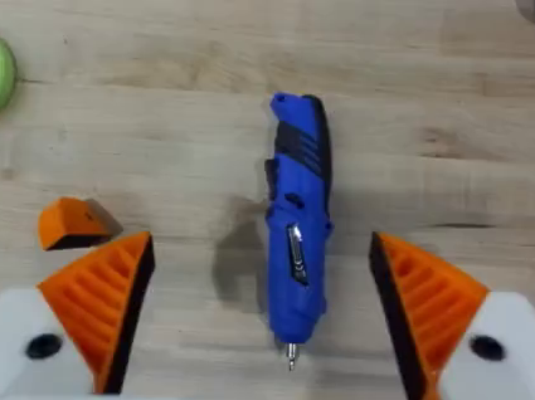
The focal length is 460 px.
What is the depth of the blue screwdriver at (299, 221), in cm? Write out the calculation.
Physical size ≈ 20.1 cm
Endpoints: (297, 95), (301, 343)
Apparent size = √((301 − 297)² + (343 − 95)²) = 248 px
Depth = focal length × physical size ÷ apparent size = 460 × 20.1 ÷ 248 = 37.3 cm
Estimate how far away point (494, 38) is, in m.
0.409
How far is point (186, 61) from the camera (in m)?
0.412
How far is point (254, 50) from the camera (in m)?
0.412
